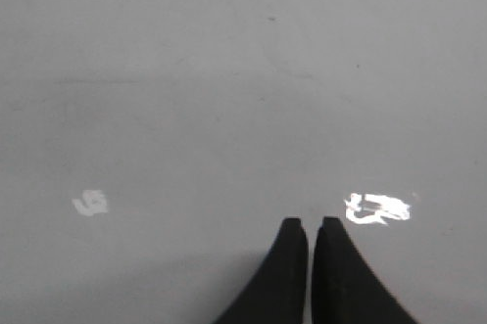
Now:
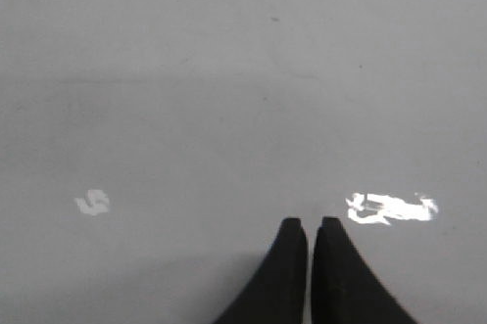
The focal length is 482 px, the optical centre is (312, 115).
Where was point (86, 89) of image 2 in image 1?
[82, 89]
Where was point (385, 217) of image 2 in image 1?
[382, 217]
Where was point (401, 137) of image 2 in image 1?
[398, 137]
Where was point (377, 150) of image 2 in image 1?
[375, 150]
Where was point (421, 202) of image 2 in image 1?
[419, 202]
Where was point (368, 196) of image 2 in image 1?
[366, 196]
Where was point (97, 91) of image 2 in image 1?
[93, 91]
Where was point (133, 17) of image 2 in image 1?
[129, 16]
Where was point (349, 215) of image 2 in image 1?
[347, 215]
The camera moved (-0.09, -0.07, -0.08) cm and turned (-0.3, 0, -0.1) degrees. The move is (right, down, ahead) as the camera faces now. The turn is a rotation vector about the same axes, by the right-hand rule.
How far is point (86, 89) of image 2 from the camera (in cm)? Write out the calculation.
Same point in image 1: (82, 89)
Lens distortion: small
Without the rotation = (82, 89) rotated by (0.3, 0, 0.1) degrees = (82, 86)
Parallax in x = 82 - 86 = -4 px, too small to triangulate
Depth by eye ≈ 14.6 cm
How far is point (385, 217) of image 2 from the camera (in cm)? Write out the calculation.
Same point in image 1: (382, 217)
Lens distortion: small
Without the rotation = (382, 217) rotated by (0.3, 0, 0.1) degrees = (382, 214)
Parallax in x = 382 - 385 = -3 px, too small to triangulate
Depth by eye ≈ 14.2 cm
